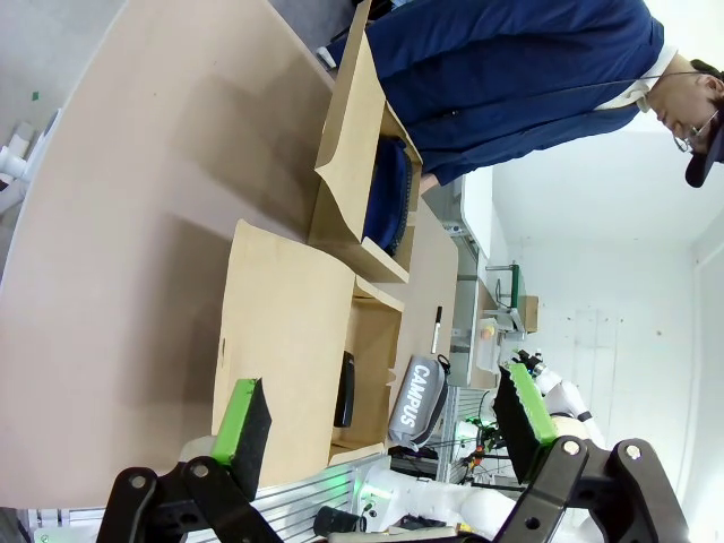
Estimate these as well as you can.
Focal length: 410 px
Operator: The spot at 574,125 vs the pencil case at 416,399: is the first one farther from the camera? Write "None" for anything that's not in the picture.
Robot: no
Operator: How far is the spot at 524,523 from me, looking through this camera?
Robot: 7.1 centimeters from the camera.
